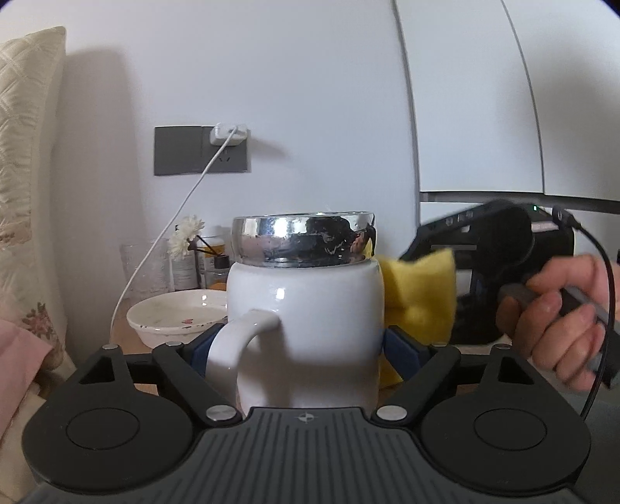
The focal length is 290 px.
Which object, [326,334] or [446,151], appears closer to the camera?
[326,334]

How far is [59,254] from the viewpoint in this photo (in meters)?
0.351

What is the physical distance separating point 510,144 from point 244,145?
0.557 meters

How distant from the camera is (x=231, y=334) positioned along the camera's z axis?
96 millimetres

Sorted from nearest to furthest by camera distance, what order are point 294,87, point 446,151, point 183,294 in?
point 183,294 < point 294,87 < point 446,151

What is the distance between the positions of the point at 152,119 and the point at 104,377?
479mm

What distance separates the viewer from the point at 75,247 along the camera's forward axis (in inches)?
14.51

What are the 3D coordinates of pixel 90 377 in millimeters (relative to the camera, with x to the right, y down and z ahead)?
(-68, 37, 67)

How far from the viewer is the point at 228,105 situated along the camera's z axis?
0.470 metres

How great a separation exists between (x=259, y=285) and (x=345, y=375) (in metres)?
0.053

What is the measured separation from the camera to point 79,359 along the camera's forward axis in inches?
15.05

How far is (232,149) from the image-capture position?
48.7 cm

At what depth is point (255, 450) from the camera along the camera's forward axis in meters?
0.048

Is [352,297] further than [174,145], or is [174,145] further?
[174,145]

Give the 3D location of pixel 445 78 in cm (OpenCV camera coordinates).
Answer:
(35.5, -46.4, 56.8)

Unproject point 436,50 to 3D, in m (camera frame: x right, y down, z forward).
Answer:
(0.345, -0.557, 0.560)

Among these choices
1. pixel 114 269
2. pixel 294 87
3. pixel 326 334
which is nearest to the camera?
pixel 326 334

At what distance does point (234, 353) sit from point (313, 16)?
29.33 inches

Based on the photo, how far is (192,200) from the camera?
0.469 meters

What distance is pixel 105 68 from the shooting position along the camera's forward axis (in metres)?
0.335

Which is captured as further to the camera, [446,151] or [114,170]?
[446,151]

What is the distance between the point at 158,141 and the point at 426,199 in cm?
64.6

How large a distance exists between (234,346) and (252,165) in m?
0.475
